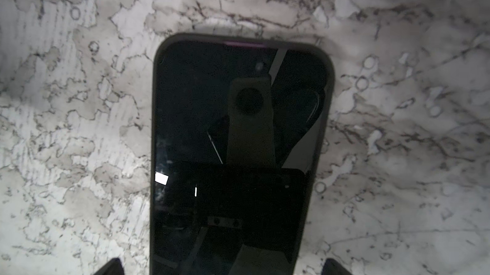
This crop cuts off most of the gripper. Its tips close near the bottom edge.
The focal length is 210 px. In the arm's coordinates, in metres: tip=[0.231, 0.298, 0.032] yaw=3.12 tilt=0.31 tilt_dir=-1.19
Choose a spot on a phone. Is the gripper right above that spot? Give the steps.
Phone: pixel (208, 129)
Where the gripper would land: (224, 255)
Offset right in the image ≈ -0.006 m
Offset up in the image ≈ 0.060 m
Image right, in the arm's axes = (cos(yaw), sin(yaw)) = (cos(3.12), sin(3.12)) = (-1.000, 0.022)
Image up, in the arm's axes = (-sin(yaw), cos(yaw)) = (-0.022, -1.000)
Move = offset right · image right + offset up · image up = -0.006 · (-1.000, 0.022) + 0.060 · (-0.022, -1.000) = (0.005, -0.060) m
Goal = tip + move = (0.231, 0.298) + (0.005, -0.060) = (0.236, 0.238) m
Distance to move = √(0.005² + (-0.060)²) = 0.060 m
Lined up (within 0.02 m)? 0.060 ≥ 0.02, so no
